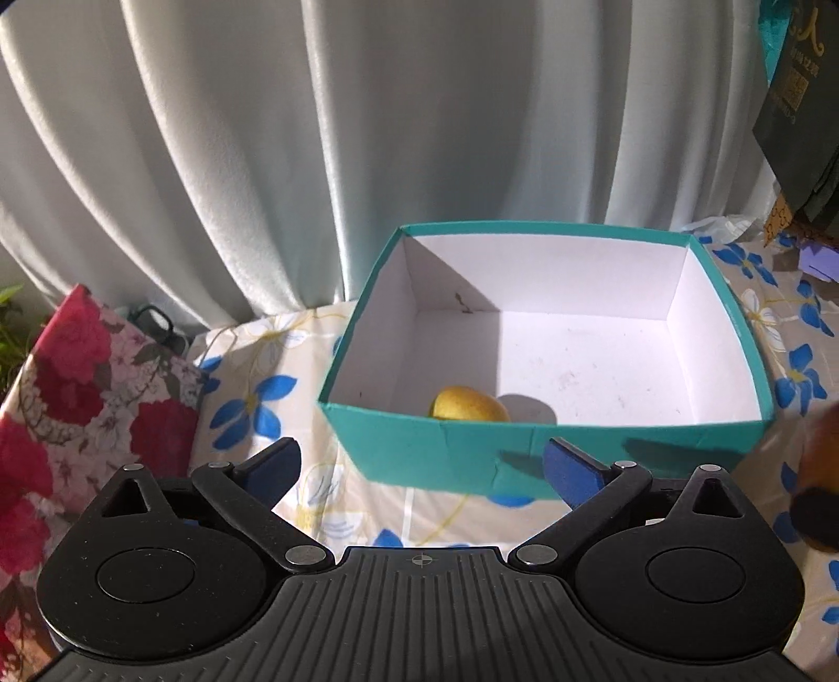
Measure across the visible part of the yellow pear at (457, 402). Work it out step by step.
Real span ≈ 5.2 cm
Edge pixels: (432, 401), (502, 404)
Apparent span = √((502 − 432)² + (404 − 401)²) = 70 px
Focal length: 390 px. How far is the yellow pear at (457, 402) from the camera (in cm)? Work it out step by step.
Depth = focal length × real span / apparent span = 390 × 5.2 / 70 = 29.0 cm
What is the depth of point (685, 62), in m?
0.28
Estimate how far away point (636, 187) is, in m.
0.42
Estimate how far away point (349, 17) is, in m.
0.23
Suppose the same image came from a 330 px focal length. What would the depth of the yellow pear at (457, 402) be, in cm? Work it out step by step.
Depth = focal length × real span / apparent span = 330 × 5.2 / 70 = 24.5 cm
